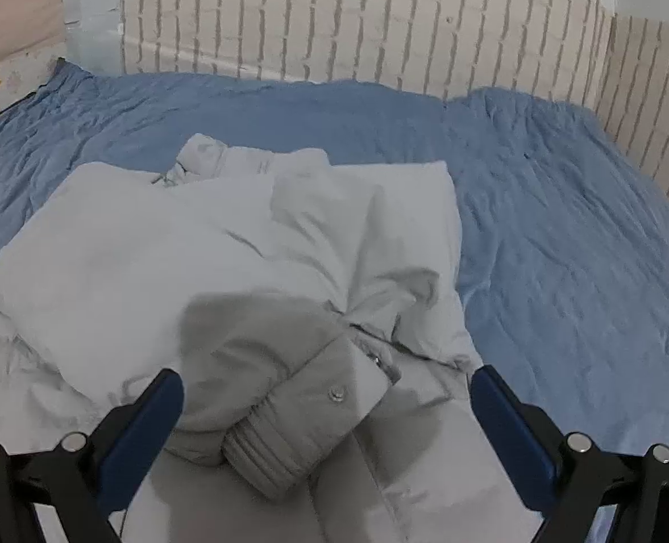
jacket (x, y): 210,257
